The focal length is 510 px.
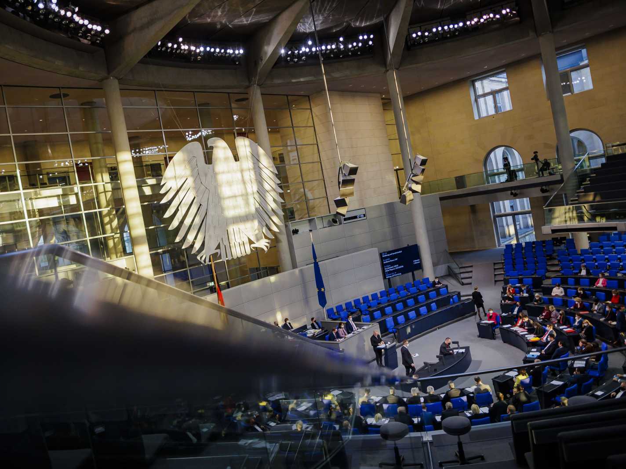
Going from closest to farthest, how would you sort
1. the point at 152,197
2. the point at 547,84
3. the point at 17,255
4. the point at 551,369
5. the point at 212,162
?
the point at 17,255 → the point at 551,369 → the point at 212,162 → the point at 152,197 → the point at 547,84

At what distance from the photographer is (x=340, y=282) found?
19148 mm

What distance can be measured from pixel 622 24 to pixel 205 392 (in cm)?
2318

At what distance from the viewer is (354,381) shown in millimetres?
4339

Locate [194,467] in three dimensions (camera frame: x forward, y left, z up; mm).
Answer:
(2122, 493, -969)

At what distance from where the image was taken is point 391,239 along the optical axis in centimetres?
2282

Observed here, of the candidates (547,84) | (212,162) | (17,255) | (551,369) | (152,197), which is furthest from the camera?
(547,84)

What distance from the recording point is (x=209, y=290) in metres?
16.4

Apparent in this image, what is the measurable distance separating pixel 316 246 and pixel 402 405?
14.6 meters

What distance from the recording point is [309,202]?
21.1 metres

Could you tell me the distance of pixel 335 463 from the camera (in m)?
3.64

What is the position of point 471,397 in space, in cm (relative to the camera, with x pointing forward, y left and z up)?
(629, -194, -201)

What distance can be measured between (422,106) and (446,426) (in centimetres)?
2448

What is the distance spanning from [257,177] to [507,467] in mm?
10446

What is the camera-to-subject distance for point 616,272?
1446 cm

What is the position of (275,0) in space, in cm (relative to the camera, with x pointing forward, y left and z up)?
(1478, 108, 679)

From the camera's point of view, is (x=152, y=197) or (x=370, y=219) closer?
(x=152, y=197)

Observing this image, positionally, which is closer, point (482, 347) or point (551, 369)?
point (551, 369)

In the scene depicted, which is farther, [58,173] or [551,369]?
[58,173]

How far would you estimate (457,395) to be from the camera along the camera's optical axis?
21.0ft

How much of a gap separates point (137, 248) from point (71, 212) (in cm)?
216

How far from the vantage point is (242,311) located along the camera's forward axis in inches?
610

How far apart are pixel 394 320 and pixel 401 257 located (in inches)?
191
